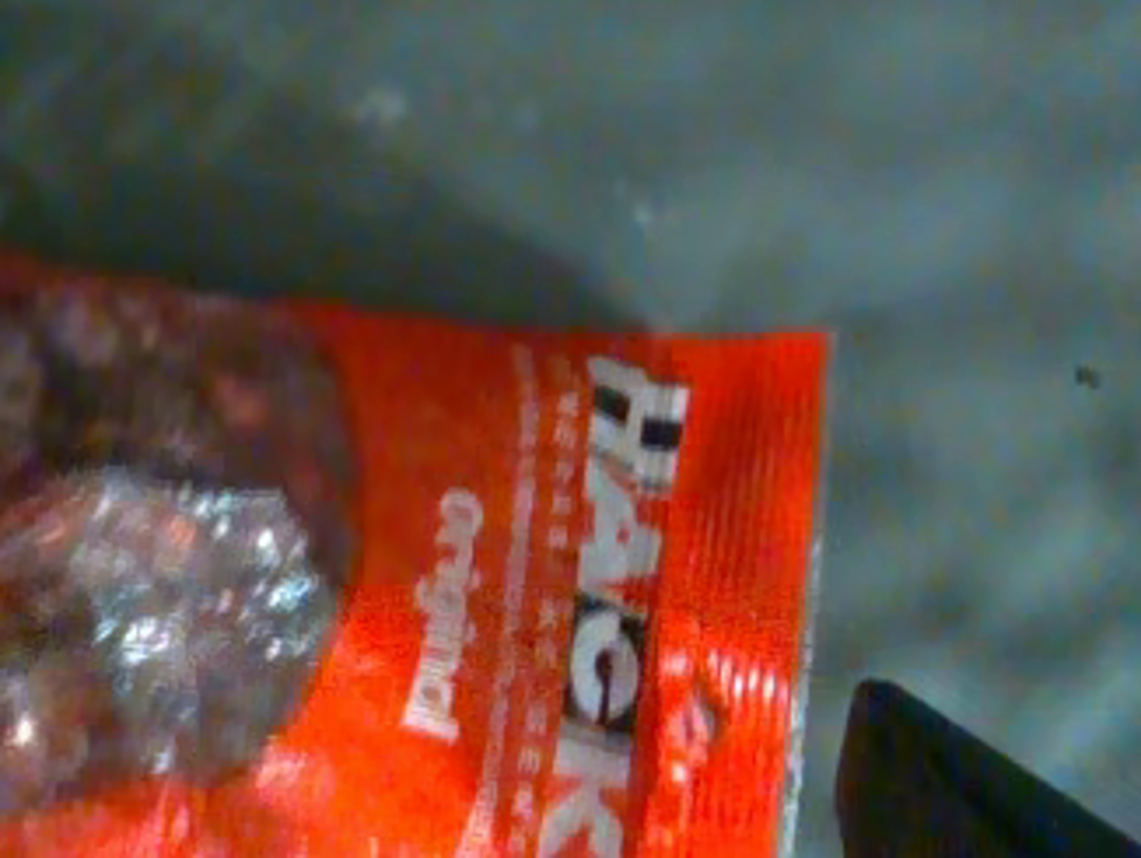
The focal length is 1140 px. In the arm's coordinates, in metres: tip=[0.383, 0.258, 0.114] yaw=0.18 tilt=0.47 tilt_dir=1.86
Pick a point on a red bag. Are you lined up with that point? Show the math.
Red bag: pixel (344, 572)
Spot straight below the gripper: (435, 623)
Error right in the picture ≈ -0.011 m
Error up in the picture ≈ 0.006 m
Picture right, in the arm's axes = (cos(yaw), sin(yaw)) = (cos(0.18), sin(0.18)) = (0.984, 0.179)
Picture up, in the arm's axes = (-sin(yaw), cos(yaw)) = (-0.179, 0.984)
Move = error right * picture right + error up * picture up = -0.011 * (0.984, 0.179) + 0.006 * (-0.179, 0.984) = (-0.012, 0.004) m
New position = tip + move = (0.383, 0.258) + (-0.012, 0.004) = (0.371, 0.262) m
Distance to move = sqrt((-0.012)^2 + 0.004^2) = 0.013 m
Lined up (within 0.02 m)? 0.013 < 0.02, so yes
